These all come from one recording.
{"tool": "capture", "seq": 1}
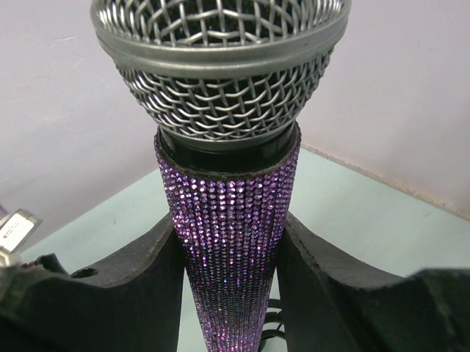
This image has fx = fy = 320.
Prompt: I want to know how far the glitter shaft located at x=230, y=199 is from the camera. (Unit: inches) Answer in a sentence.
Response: The depth is 3.1 in.

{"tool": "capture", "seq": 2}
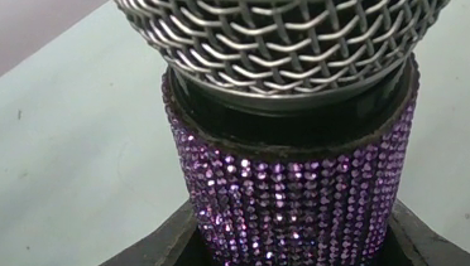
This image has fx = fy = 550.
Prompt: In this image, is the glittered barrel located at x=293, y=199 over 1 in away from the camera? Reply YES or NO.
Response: YES.

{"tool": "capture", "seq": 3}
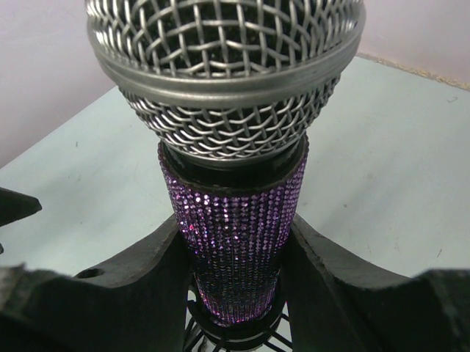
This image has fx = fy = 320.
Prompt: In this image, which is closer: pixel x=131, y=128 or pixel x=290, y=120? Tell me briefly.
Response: pixel x=290, y=120

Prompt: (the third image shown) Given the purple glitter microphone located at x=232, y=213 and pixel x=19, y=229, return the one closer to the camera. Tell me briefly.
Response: The purple glitter microphone located at x=232, y=213, I think.

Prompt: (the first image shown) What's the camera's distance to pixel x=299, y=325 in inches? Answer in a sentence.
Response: It's roughly 3.6 in from the lens.

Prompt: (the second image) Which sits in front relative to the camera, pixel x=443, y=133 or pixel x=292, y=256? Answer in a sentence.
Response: Pixel x=292, y=256 is in front.

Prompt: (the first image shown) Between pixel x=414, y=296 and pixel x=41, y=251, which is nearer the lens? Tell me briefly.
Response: Should be pixel x=414, y=296.

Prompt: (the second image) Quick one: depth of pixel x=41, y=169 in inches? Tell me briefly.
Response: About 21.6 in.

